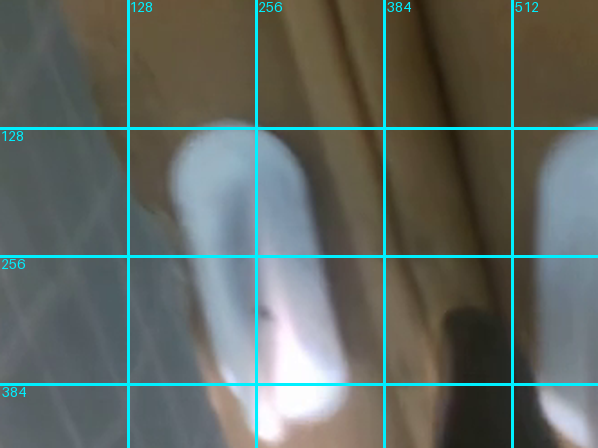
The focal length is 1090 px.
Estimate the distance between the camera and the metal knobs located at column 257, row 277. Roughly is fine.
121 millimeters, roughly.
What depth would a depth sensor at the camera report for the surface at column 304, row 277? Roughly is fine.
Looks like 121 millimeters.
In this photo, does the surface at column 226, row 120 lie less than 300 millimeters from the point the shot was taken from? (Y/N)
Y
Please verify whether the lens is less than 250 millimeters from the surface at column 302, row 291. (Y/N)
Y
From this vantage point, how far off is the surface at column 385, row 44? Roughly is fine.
Depth: 105 millimeters.
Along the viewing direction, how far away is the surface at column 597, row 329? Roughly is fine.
It's 109 millimeters away.
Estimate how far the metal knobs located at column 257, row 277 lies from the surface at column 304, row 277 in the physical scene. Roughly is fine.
About 5 millimeters, straight-line.
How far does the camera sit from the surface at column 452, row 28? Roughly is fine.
The depth is 104 millimeters.
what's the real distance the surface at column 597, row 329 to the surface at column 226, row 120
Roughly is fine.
43 millimeters or so.
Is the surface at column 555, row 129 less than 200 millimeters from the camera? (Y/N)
Y
